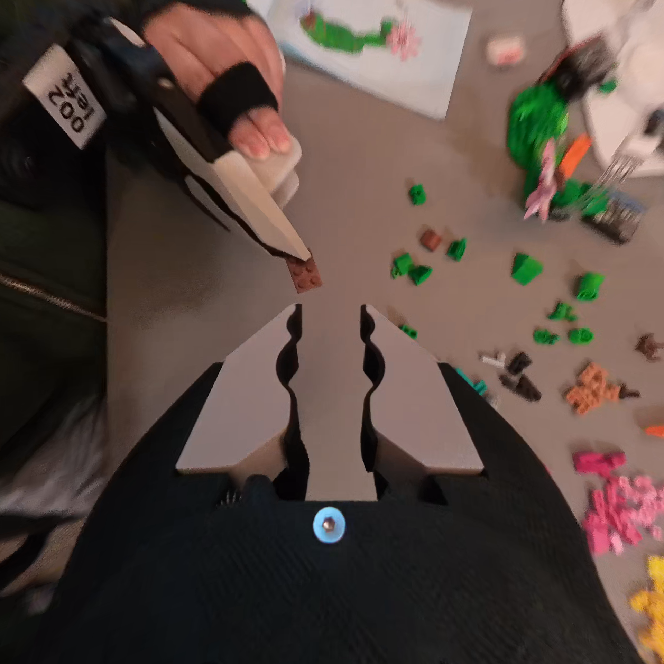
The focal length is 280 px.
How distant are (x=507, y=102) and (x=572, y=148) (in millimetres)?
84

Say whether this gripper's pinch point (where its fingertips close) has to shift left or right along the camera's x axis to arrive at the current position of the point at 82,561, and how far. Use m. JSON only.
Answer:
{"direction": "left", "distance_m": 0.044}

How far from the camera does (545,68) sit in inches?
12.11

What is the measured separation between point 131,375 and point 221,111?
0.651 feet

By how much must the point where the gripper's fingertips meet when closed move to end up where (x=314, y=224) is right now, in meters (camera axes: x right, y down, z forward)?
(-0.016, -0.086, 0.104)

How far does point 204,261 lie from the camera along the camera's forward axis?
0.242 m

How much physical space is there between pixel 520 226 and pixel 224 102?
28.6 cm

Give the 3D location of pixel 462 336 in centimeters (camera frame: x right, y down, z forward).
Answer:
(12.4, 0.4, 26.4)

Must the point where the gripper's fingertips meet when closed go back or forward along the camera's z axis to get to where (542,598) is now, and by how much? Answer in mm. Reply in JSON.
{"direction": "back", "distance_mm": 111}

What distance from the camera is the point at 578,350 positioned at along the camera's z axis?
0.911ft

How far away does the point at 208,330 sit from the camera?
23.6 cm

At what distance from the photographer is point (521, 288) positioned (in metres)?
0.277

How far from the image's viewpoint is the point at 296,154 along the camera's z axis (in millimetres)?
165

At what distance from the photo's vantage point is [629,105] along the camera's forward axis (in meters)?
0.312

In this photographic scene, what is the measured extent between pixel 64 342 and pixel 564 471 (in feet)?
1.470

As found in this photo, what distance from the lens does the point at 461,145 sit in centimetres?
28.5

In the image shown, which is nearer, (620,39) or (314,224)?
(314,224)

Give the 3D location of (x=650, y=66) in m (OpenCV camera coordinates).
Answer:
(0.356, -0.296, 0.311)

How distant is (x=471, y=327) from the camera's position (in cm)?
26.6

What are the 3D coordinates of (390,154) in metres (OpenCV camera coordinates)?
(0.057, -0.175, 0.274)

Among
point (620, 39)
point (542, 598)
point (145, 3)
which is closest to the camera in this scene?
point (542, 598)

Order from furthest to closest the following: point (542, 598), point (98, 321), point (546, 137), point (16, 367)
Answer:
point (546, 137) > point (98, 321) > point (16, 367) > point (542, 598)

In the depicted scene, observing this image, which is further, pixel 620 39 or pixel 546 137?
pixel 620 39

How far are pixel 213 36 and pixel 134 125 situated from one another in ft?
0.224

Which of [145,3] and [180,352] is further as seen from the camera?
[180,352]

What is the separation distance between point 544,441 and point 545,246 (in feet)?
0.634

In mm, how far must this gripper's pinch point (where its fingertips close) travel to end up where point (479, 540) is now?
119
